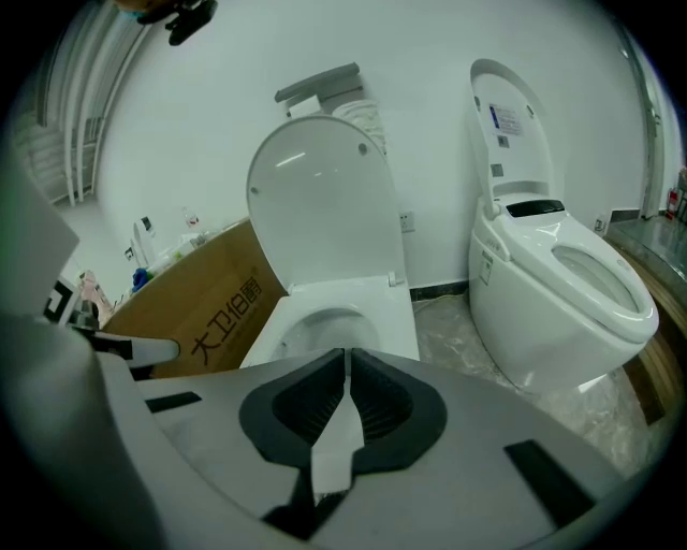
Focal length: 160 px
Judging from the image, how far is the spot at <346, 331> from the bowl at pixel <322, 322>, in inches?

3.0 inches.

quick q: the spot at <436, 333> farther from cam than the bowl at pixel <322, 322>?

Yes.

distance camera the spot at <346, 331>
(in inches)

18.4 inches.

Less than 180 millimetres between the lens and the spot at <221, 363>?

No.

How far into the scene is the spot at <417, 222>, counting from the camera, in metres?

0.629 metres.

